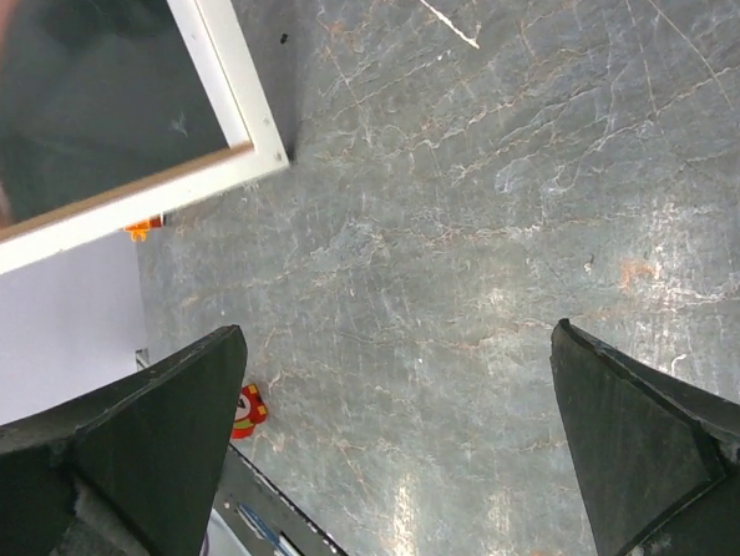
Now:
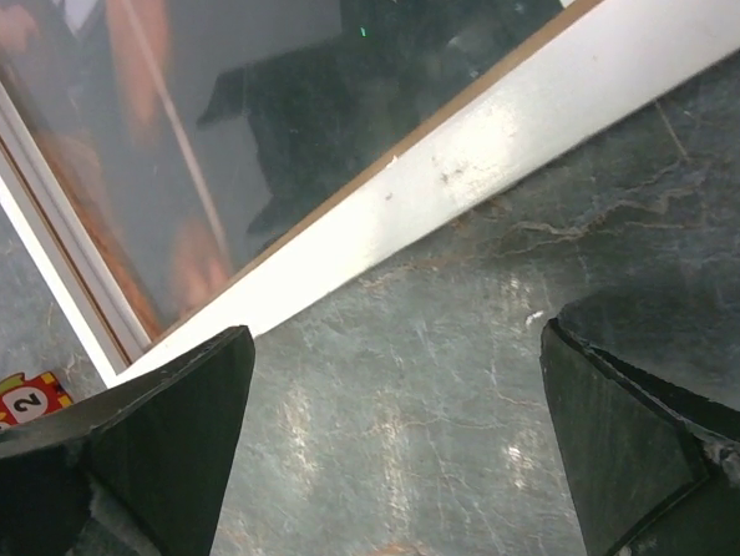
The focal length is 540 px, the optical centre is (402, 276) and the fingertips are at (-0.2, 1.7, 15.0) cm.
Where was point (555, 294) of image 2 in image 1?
[696, 343]
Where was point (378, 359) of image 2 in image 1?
[547, 387]
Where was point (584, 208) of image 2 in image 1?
[722, 281]
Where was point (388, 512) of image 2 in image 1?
[535, 523]
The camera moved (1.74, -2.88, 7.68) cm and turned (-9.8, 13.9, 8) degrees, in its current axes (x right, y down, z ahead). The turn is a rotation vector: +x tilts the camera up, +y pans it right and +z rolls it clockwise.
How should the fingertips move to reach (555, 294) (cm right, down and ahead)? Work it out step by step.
In image 1: (696, 343)
Lens distortion: small
Without the rotation = (696, 343) rotated by (9.8, -13.9, -8) degrees = (543, 219)
Parallax in y = 219 − 294 = -75 px
Pixels from centre = 219 − 276 = -57 px
Depth = (focal length × move down − pixels from centre × move ahead) ÷ parallax = (540 × (-2.88) − (-57) × 7.68) ÷ (-75) = (-1555.2 − (-437.76)) ÷ (-75) = -1117.44 ÷ (-75) = 14.9 cm
Right of the camera = (x − centre x) × depth ÷ focal length = (555 − 402) × 14.9 ÷ 540 = 4.2 cm
Down from the camera = (y − centre y) × depth ÷ focal length = (294 − 276) × 14.9 ÷ 540 = 0.5 cm
From the fingertips = (right, down, depth) − fingertips = (4.2, 0.5, 14.9) − (-0.2, 1.7, 15.0) = (4.4, -1.2, -0.1) cm
Between the fingers? maybe
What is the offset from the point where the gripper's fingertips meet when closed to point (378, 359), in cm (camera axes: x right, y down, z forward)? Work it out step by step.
In image 1: (547, 387)
Lens distortion: small
Without the rotation = (547, 387) rotated by (9.8, -13.9, -8) degrees = (418, 280)
Parallax in y = 280 − 359 = -79 px
Pixels from centre = 280 − 276 = 4 px
Depth = (focal length × move down − pixels from centre × move ahead) ÷ parallax = (540 × (-2.88) − 4 × 7.68) ÷ (-79) = (-1555.2 − 30.72) ÷ (-79) = -1585.92 ÷ (-79) = 20.1 cm
Right of the camera = (x − centre x) × depth ÷ focal length = (378 − 402) × 20.1 ÷ 540 = -0.9 cm
Down from the camera = (y − centre y) × depth ÷ focal length = (359 − 276) × 20.1 ÷ 540 = 3.1 cm
From the fingertips = (right, down, depth) − fingertips = (-0.9, 3.1, 20.1) − (-0.2, 1.7, 15.0) = (-0.7, 1.4, 5.1) cm
Between the fingers? no
